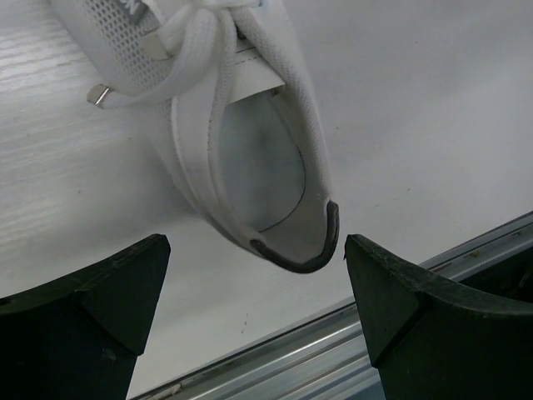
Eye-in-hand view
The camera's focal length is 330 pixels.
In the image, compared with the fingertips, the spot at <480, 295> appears lower.
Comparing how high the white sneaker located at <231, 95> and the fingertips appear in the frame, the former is higher.
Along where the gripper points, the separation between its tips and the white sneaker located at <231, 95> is 19mm.
